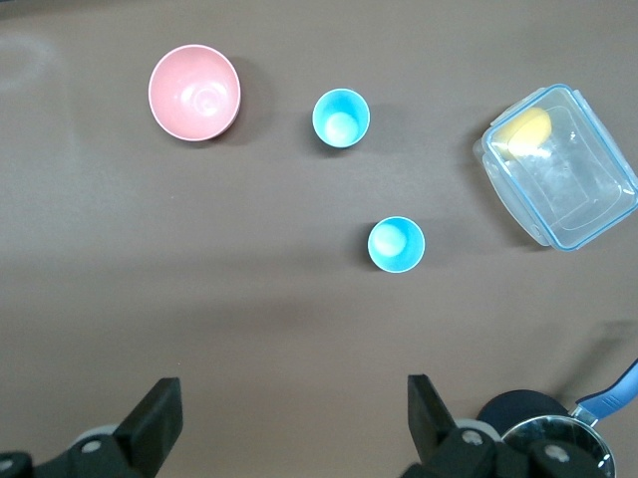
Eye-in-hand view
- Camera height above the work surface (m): 0.61
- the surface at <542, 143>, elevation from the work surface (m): 0.05
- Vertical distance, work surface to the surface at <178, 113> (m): 0.02
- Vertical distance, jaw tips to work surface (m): 0.45
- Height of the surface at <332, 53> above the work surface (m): 0.00
